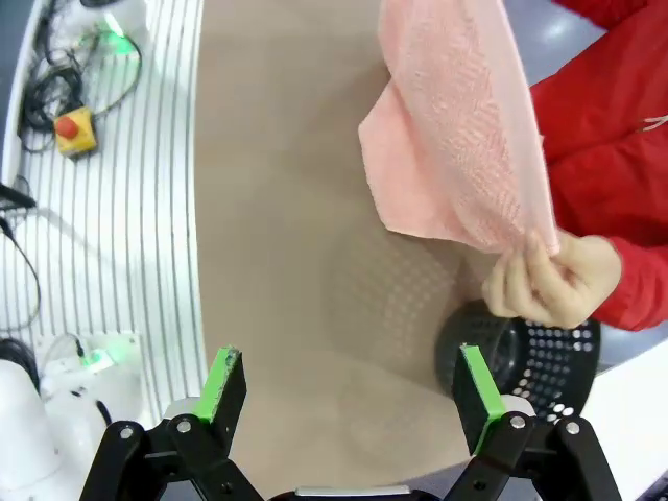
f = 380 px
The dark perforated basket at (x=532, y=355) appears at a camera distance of 62.6 cm.
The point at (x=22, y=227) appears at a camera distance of 58.9 cm.
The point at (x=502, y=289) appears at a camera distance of 29.3 cm.
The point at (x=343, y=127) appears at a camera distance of 61.6 cm.
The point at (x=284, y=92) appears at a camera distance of 59.5 cm.
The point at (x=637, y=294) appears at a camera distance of 28.9 cm.
